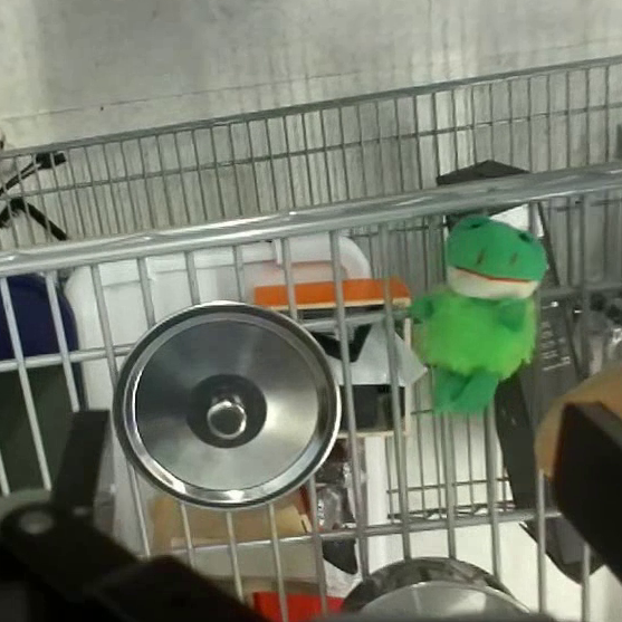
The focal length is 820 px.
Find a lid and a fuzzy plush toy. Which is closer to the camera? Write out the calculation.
Lid: pixel (228, 392), depth ≈ 34.4 cm
Fuzzy plush toy: pixel (476, 317), depth ≈ 30.8 cm
Depths: 30.8 < 34.4
Closer: fuzzy plush toy
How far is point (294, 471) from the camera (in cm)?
35.0
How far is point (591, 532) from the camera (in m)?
0.151
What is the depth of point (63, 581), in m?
0.105
